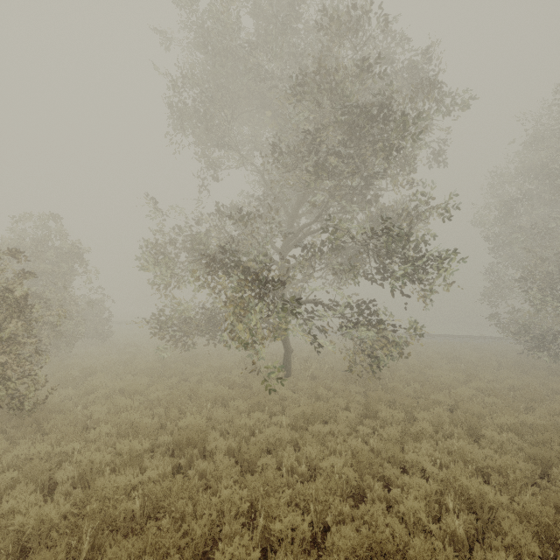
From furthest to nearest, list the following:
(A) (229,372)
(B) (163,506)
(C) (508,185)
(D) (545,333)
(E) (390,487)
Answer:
(C) (508,185)
(D) (545,333)
(A) (229,372)
(E) (390,487)
(B) (163,506)

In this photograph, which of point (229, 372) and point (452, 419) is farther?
point (229, 372)

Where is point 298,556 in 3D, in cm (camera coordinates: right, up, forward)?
(25, -368, 372)

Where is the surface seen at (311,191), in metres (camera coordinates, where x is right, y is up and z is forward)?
(1.36, 3.89, 12.27)

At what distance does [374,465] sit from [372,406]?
3.07 m

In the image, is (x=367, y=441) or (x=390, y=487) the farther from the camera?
(x=367, y=441)

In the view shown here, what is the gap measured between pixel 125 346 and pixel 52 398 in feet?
28.6

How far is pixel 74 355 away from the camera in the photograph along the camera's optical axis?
1519 cm

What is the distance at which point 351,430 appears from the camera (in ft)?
25.6

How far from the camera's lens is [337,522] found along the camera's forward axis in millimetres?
4527

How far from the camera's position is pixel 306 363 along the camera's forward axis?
13922 mm

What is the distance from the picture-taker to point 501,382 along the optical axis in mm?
13156

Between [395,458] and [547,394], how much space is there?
930 cm

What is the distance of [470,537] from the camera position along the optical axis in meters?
4.28

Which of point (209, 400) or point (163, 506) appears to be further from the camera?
point (209, 400)

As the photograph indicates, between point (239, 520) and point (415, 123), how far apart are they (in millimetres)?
8912

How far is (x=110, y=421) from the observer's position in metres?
7.20

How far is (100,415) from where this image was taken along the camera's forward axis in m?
7.60

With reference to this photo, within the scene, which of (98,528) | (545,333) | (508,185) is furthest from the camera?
(508,185)

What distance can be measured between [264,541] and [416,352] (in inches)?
794

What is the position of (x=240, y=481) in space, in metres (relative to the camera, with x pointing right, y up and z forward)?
(-0.73, -3.69, 5.12)

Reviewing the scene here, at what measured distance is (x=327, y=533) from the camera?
13.3 feet
